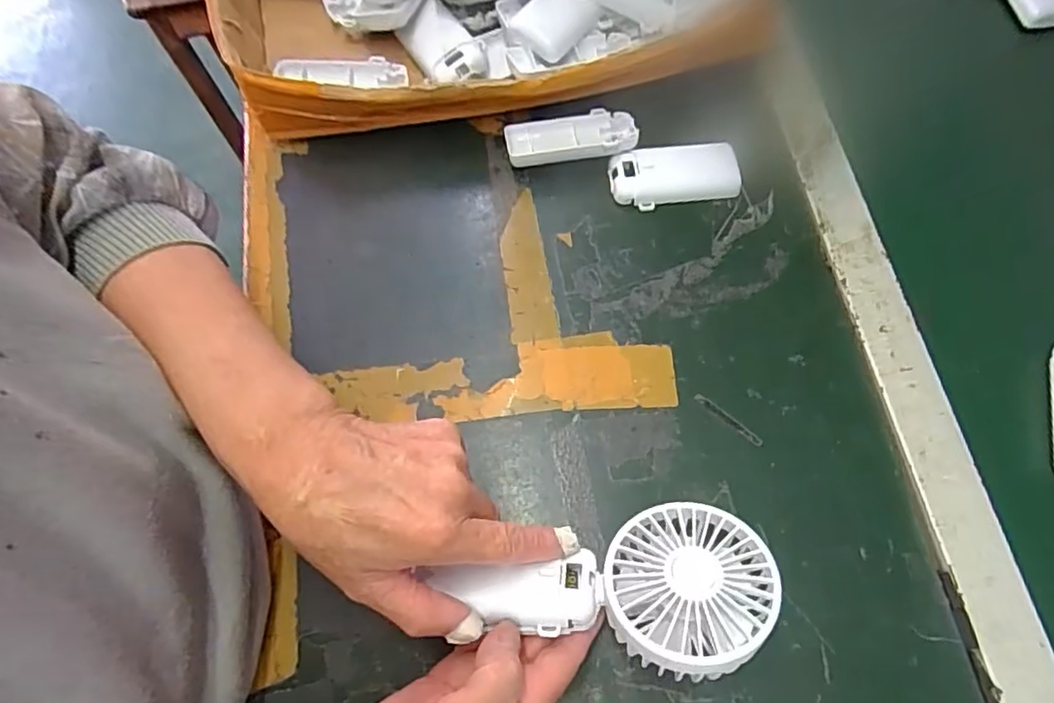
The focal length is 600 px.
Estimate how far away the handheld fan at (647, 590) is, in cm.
30.6
